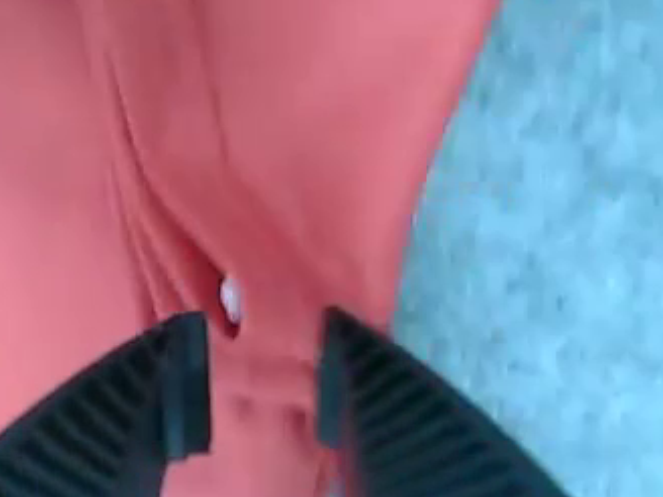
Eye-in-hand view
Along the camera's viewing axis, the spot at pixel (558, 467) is 9 inches out.
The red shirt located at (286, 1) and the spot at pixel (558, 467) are 5 inches apart.
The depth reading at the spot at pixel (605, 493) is 9 inches.
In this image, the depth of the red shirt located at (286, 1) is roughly 6 inches.
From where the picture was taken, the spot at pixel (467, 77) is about 7 inches away.
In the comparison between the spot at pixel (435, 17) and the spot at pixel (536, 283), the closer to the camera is the spot at pixel (435, 17).
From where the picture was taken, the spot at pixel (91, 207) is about 7 inches away.
